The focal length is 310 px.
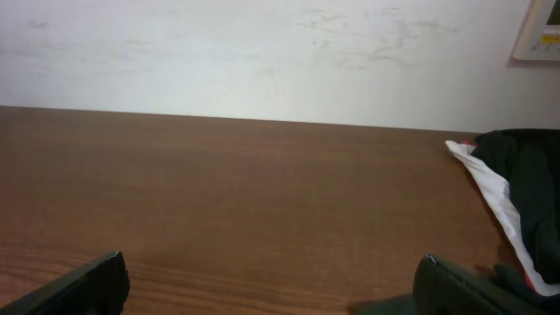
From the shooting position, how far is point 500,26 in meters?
0.52

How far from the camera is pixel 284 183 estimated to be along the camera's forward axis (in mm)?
443

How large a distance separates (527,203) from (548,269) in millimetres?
108

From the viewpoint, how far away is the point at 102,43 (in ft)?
1.93

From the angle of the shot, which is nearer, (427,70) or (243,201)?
(243,201)

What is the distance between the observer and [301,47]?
562 mm

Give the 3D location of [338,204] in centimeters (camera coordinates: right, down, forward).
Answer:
(7.6, 6.1, 40.5)

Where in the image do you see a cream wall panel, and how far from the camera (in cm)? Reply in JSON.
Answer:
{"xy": [551, 23], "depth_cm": 49.7}

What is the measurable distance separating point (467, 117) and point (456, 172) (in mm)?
178

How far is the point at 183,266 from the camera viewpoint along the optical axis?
308 millimetres

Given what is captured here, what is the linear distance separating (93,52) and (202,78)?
0.737 feet

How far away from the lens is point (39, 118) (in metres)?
0.62

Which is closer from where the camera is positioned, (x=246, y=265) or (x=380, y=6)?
(x=246, y=265)

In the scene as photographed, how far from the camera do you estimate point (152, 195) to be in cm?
41.0

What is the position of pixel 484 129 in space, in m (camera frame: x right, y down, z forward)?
(0.397, -0.054, 0.607)

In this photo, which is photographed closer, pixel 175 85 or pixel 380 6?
pixel 380 6

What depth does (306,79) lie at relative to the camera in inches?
23.20

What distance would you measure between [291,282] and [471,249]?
0.667 ft
